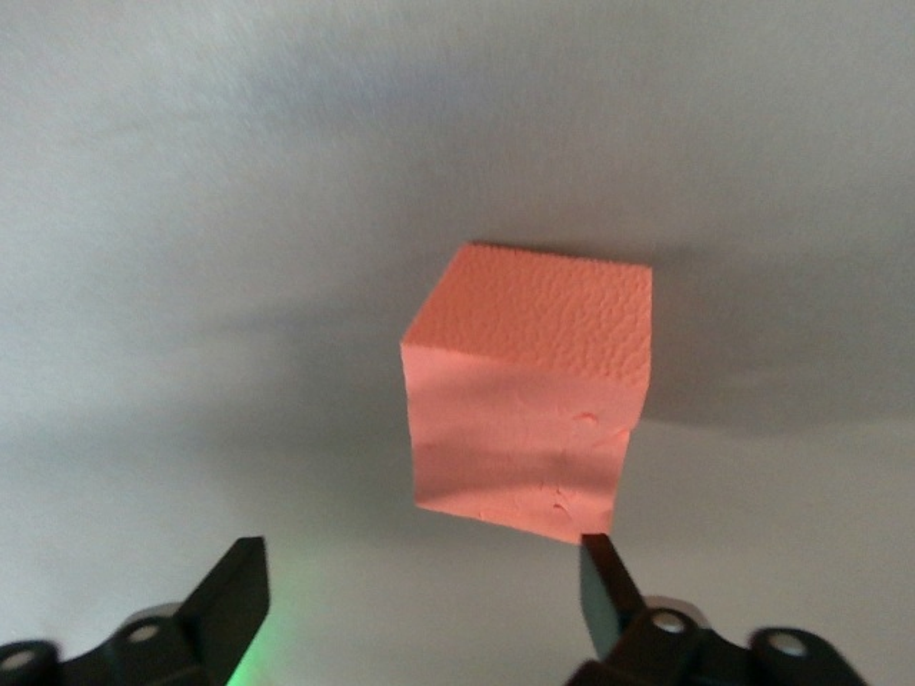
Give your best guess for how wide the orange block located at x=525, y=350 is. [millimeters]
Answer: roughly 58mm
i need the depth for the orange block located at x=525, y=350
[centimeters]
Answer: roughly 13.3cm
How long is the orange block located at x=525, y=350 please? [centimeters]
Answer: roughly 8.1cm
